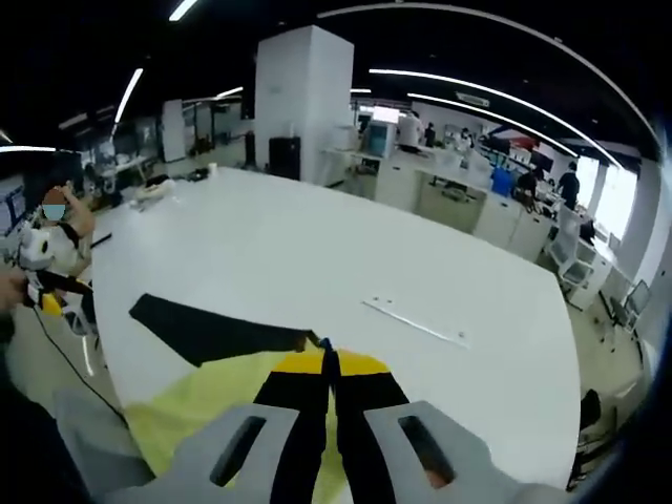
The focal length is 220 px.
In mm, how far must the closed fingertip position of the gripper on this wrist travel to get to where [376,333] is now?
338

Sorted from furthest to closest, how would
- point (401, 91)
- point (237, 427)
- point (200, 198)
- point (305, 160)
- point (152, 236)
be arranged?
point (401, 91), point (305, 160), point (200, 198), point (152, 236), point (237, 427)

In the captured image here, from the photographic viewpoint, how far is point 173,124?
3.92 meters

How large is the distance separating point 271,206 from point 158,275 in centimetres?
56.7

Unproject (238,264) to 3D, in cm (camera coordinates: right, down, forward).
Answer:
(-26.4, 3.2, 59.7)

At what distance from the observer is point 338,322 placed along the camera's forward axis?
456mm

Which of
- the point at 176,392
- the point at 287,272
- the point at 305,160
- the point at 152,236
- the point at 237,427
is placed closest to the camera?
the point at 237,427

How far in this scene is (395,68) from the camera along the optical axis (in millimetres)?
3391

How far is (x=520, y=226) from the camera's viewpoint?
1572mm

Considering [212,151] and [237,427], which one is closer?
[237,427]

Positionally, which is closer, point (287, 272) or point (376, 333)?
point (376, 333)

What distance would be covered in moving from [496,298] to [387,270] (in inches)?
13.94

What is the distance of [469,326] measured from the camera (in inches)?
17.45

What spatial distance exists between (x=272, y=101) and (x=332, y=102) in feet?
2.74

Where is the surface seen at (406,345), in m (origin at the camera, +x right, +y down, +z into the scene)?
(0.154, 0.191, 0.409)

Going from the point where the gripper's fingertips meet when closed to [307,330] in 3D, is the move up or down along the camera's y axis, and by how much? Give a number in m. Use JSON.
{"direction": "down", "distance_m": 0.100}

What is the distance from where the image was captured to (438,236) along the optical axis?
0.80 m

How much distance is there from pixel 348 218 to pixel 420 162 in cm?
190.7

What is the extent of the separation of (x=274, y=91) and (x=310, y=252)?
113.97 inches

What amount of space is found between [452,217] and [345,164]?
1.92 m

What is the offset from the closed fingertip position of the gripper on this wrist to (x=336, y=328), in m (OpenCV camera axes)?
(-0.001, 0.101, 0.317)

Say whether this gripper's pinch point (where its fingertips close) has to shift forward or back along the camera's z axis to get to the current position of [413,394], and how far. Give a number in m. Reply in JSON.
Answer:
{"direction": "forward", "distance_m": 0.191}

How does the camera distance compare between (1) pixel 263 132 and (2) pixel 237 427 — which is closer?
(2) pixel 237 427

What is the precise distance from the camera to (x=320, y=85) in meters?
2.28

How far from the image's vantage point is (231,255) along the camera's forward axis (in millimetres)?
625

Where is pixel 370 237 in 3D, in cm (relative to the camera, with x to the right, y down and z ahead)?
(13.2, -5.1, 75.5)

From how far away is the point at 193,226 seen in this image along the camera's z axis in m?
0.77
